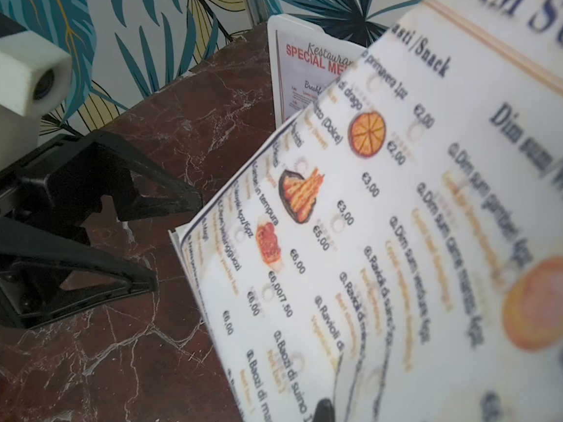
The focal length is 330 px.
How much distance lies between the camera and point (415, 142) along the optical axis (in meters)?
0.094

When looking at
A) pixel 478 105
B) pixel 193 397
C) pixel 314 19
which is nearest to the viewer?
pixel 478 105

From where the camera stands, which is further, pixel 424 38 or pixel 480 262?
pixel 424 38

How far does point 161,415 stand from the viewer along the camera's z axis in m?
0.348

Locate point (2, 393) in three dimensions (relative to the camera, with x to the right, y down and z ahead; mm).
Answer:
(-307, 193, 414)

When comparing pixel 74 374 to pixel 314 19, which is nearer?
pixel 74 374

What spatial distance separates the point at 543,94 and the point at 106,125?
0.724 m

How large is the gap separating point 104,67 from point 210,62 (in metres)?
0.192

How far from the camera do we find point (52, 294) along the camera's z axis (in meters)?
0.222

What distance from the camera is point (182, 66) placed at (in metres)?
0.786

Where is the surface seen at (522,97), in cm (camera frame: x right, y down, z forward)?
(5.7, -2.5, 7.1)

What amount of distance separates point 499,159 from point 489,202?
0.033ft

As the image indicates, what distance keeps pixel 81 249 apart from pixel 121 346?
0.250 m

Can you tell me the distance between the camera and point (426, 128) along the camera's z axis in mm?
92

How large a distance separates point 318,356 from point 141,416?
330 millimetres

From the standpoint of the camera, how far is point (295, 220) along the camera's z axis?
12.8cm

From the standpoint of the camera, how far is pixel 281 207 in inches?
5.29

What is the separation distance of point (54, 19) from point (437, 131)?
0.722 m

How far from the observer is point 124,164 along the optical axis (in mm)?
268

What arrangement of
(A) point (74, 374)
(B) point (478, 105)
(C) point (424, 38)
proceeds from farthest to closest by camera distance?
(A) point (74, 374) > (C) point (424, 38) > (B) point (478, 105)

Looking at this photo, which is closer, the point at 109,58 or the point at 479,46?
the point at 479,46

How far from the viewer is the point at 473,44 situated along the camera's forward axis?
86 millimetres

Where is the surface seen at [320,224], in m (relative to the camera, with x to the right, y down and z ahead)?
(0.015, 0.005, 0.119)
